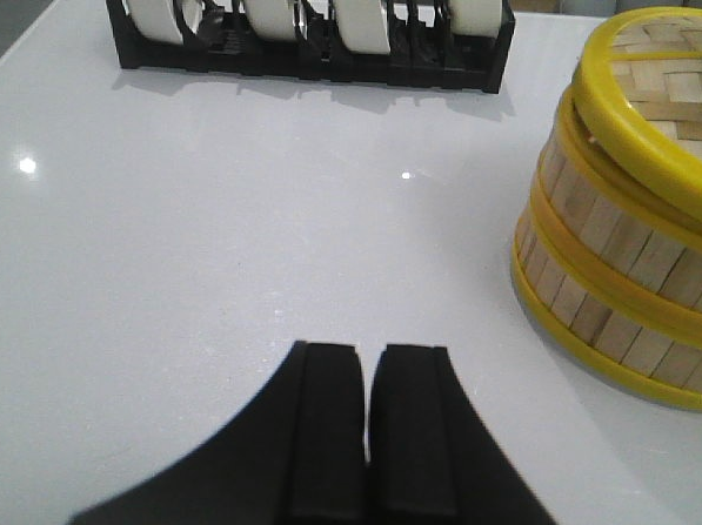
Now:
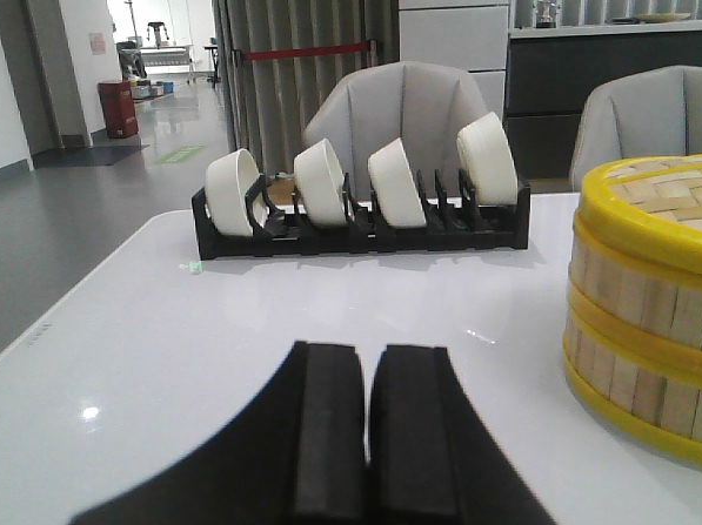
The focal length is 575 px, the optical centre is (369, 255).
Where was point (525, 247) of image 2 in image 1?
[496, 91]
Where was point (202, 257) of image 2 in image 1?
[123, 65]
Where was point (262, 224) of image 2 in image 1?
[195, 29]
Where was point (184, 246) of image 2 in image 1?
[98, 45]
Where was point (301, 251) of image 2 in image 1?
[242, 70]
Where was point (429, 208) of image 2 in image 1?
[396, 25]
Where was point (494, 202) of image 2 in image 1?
[471, 32]
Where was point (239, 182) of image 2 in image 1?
out of view
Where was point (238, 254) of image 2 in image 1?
[166, 65]
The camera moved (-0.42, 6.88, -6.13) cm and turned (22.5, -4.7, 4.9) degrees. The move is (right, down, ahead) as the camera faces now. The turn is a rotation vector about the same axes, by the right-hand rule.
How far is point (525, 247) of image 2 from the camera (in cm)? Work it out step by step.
In image 1: (496, 91)
Lens distortion: small
Without the rotation = (496, 91) rotated by (-22.5, 4.7, -4.9) degrees = (537, 308)
Shift in y = 308 - 247 = 61 px
Pixels from centre = 308 - 255 = 53 px
Depth = (focal length * move down - pixels from centre * move ahead) / shift = (575 * 6.88 - 53 * (-6.13)) / 61 = (3956 - (-324.89)) / 61 = 4280.89 / 61 = 70.2 cm
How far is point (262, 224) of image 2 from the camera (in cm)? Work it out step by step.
In image 1: (195, 29)
Lens distortion: small
Without the rotation = (195, 29) rotated by (-22.5, 4.7, -4.9) degrees = (247, 280)
Shift in y = 280 - 224 = 56 px
Pixels from centre = 280 - 255 = 25 px
Depth = (focal length * move down - pixels from centre * move ahead) / shift = (575 * 6.88 - 25 * (-6.13)) / 56 = (3956 - (-153.25)) / 56 = 4109.25 / 56 = 73.4 cm
